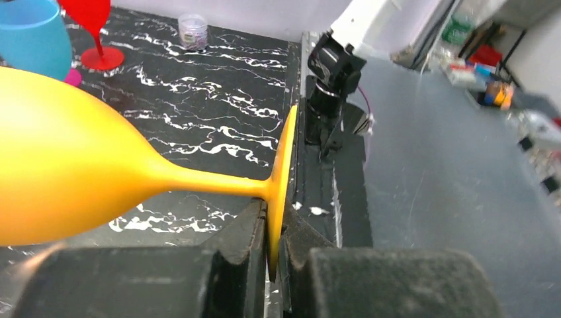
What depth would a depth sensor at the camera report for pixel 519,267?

0.445 m.

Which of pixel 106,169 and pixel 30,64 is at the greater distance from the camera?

Pixel 30,64.

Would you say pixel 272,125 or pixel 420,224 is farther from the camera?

Pixel 272,125.

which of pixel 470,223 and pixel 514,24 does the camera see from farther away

Pixel 514,24.

